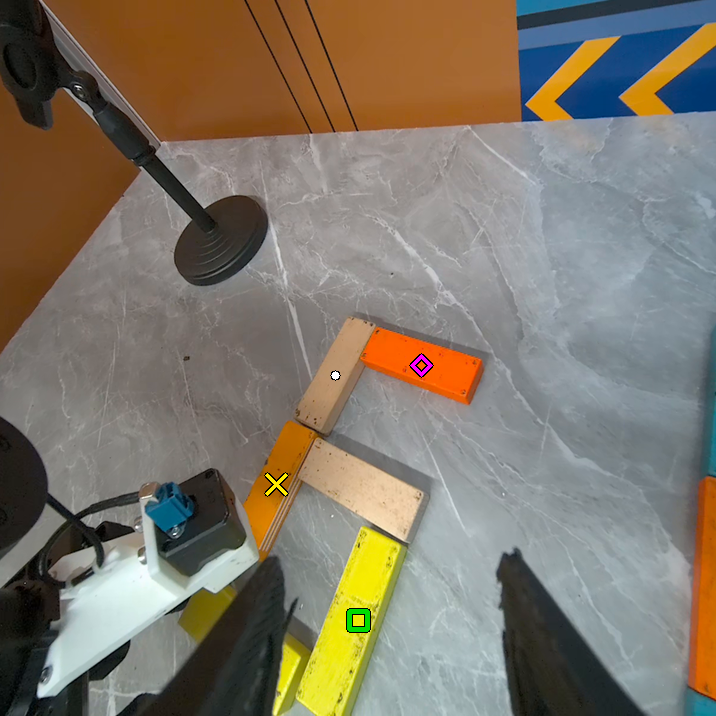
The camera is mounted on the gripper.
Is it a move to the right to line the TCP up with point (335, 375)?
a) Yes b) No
b

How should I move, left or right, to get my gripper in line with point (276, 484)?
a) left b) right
a

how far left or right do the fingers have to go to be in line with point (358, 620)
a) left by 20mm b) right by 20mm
a

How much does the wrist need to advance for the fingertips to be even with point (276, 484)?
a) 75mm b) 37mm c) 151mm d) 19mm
c

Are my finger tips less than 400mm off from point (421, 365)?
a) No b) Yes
b

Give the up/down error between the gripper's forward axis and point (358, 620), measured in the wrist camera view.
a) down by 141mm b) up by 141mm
a

